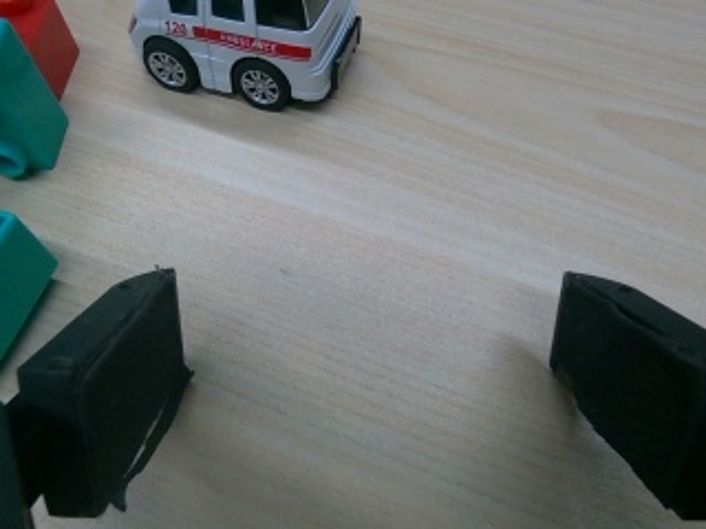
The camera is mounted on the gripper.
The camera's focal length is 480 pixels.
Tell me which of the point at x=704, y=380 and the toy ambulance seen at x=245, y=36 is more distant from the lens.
The toy ambulance seen at x=245, y=36
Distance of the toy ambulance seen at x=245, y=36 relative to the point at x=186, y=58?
0.8 inches
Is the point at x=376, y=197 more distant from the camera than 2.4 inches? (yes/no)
Yes
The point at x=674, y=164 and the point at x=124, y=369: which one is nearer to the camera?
The point at x=124, y=369
